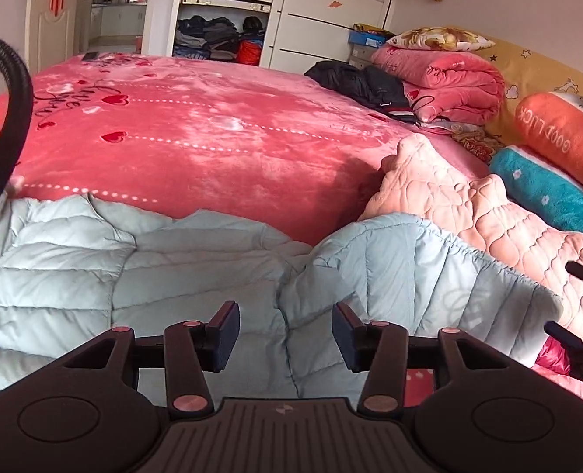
Q1. Camera-to-point at <546, 156> range (m)? Answer in a sentence.
A1. The distance between the lens and the point at <546, 156> is 0.522 metres.

Q2. Along the viewing direction, how far away is the pale blue jacket at pixel <131, 286> (m)? Answer in a sentence.
A2. The camera sees the pale blue jacket at pixel <131, 286> at a depth of 0.237 metres.

Q3. Depth ordering question: the point at <165, 32> in front of the point at <82, 48> relative to the camera?
A3. Yes

Q4. Where along the depth axis is the point at <240, 364>, counting from the camera (m)? Answer in a sentence.
A4. Seen from the camera, the point at <240, 364> lies at a depth of 0.191 metres.

Q5. distance from camera to the point at <319, 360> (m)? Answer in a sentence.
A5. Judging by eye, the point at <319, 360> is 0.185 metres from the camera.

Q6. What depth does the camera see the point at <553, 239> at (m)? Answer in a sentence.
A6. Judging by eye, the point at <553, 239> is 0.360 metres from the camera.

Q7. Estimate, in the real 3D scene, the distance from the pale blue jacket at pixel <131, 286> to the point at <553, 239>. (in m) Answer in a sentence.
A7. The segment joining the pale blue jacket at pixel <131, 286> and the point at <553, 239> has a length of 0.527 metres.

